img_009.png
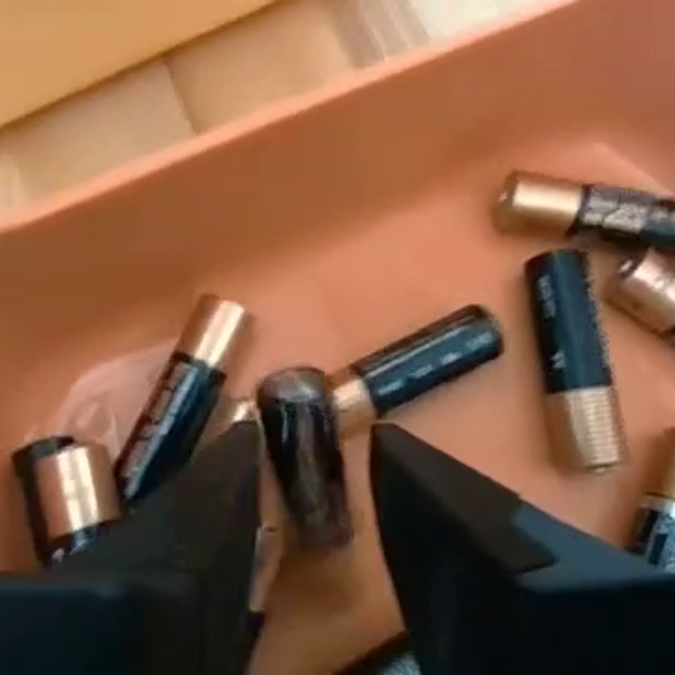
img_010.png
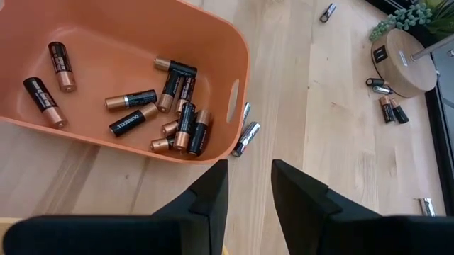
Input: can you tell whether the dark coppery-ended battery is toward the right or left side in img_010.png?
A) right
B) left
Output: B
